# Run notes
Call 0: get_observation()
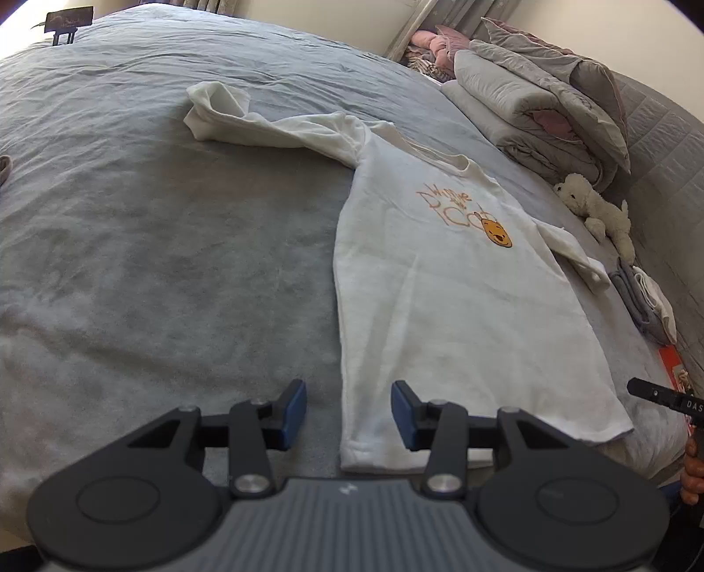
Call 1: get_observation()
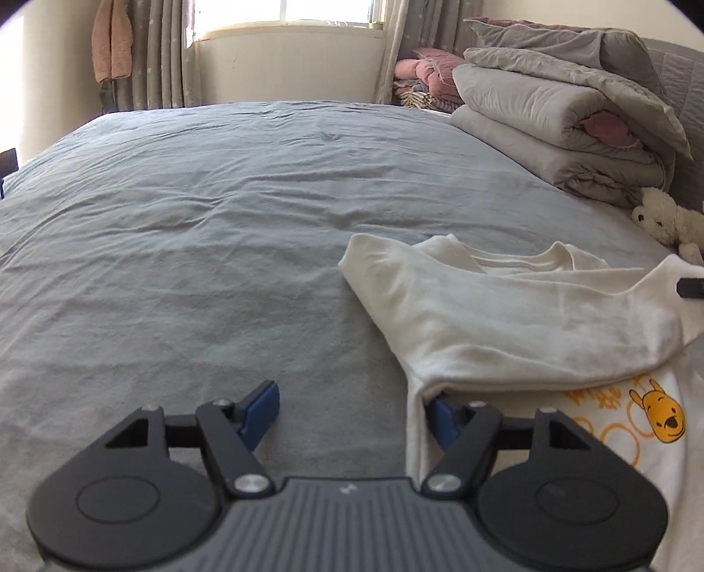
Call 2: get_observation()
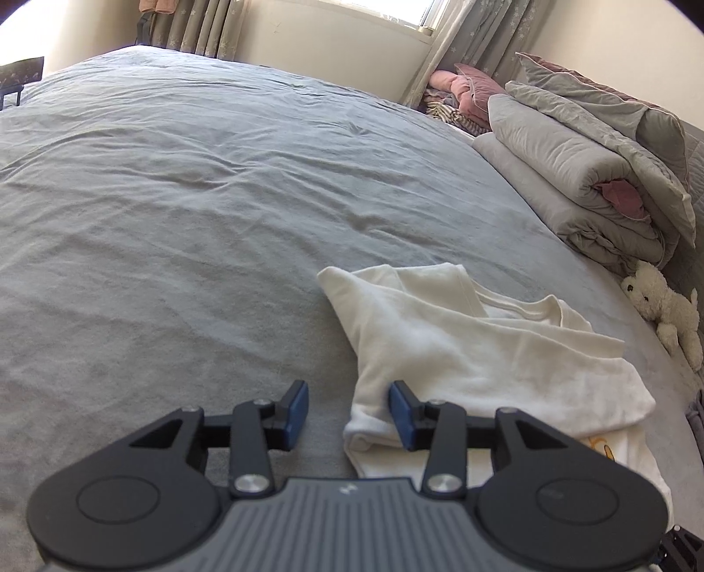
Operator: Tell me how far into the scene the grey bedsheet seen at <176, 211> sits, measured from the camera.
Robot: 23.2 cm.
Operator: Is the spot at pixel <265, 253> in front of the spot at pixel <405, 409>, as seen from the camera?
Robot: Nope.
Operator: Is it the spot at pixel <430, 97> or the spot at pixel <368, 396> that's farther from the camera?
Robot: The spot at pixel <430, 97>.
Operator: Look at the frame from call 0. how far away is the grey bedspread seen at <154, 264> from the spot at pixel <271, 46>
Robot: 86.0 cm.
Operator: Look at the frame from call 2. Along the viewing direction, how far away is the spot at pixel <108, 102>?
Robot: 38.0 cm.
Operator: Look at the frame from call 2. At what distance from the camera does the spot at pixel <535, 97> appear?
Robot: 70.1 cm.
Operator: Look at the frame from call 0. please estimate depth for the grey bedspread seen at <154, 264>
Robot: 17.6 cm.
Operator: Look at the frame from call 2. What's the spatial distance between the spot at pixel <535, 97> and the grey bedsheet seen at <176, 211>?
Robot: 100.0 cm.
